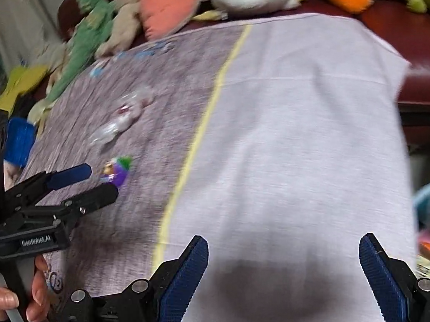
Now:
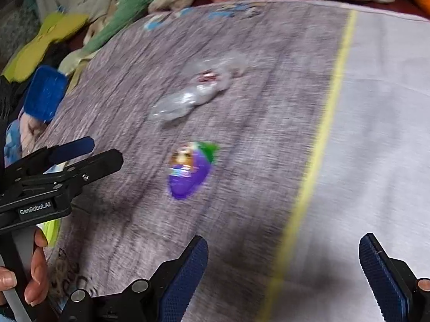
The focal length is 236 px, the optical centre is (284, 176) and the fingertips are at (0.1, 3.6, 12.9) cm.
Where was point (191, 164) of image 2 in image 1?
[112, 172]
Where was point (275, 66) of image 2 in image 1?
[174, 90]
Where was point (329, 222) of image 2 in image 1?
[196, 194]
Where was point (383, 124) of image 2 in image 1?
[246, 113]
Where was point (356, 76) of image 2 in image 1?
[233, 82]
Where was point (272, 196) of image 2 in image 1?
[162, 185]
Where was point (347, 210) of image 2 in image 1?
[210, 184]
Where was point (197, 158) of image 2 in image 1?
[116, 168]
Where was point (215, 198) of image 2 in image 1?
[129, 193]
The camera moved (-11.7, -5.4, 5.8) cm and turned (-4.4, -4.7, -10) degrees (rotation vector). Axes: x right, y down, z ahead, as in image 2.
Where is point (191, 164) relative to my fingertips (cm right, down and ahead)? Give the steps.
In image 1: (112, 172)
Lens distortion: too large to triangulate
Depth by eye ≈ 22.3 cm
Right of the camera ≈ -9.3 cm
Down from the camera ≈ -1.3 cm
Offset = (right, down, depth) - fingertips = (-9.3, -1.3, 22.3) - (0.1, 3.6, 12.9) = (-9.4, -4.9, 9.4) cm
Between the fingers? no
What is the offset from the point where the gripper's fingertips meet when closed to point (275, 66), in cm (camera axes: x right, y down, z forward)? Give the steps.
In image 1: (174, 90)
Lens distortion: too large to triangulate
Depth by eye ≈ 30.4 cm
Right of the camera ≈ -1.3 cm
Down from the camera ≈ -15.4 cm
Offset = (right, down, depth) - fingertips = (-1.3, -15.4, 30.4) - (0.1, 3.6, 12.9) = (-1.4, -19.0, 17.5) cm
Between the fingers? no
